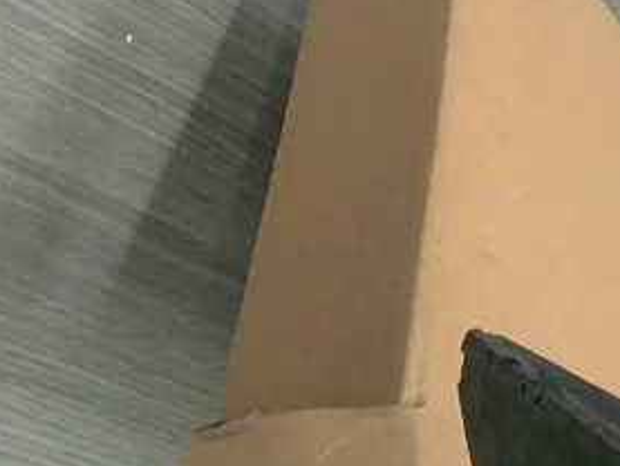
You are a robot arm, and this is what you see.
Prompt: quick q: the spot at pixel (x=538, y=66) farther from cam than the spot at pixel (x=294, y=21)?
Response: no

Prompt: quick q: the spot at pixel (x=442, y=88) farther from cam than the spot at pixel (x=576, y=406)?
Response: yes

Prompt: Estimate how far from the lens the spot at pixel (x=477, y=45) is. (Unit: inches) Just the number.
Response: 9.8

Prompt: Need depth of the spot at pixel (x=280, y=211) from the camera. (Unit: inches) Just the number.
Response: 10.1

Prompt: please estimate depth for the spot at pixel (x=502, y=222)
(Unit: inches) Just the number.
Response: 9.5

